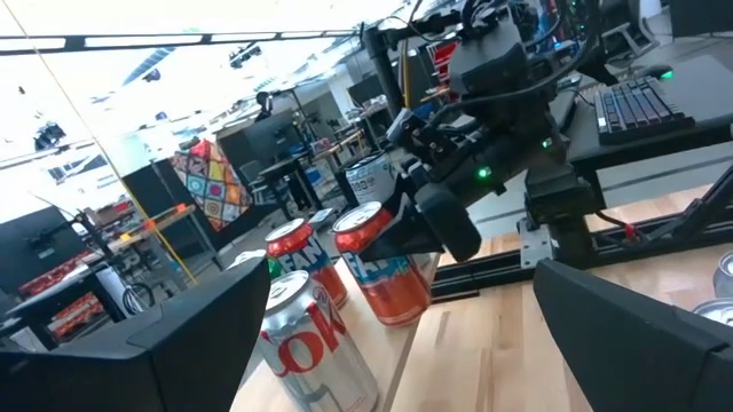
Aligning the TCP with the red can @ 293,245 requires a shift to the left.
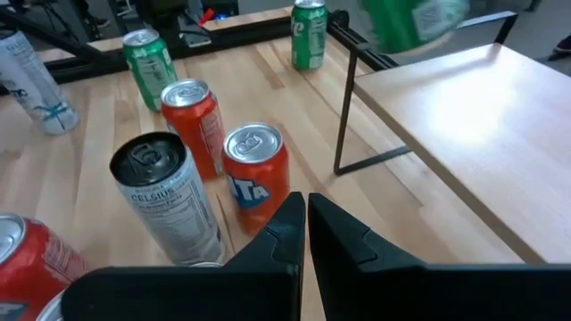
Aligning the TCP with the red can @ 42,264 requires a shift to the left.
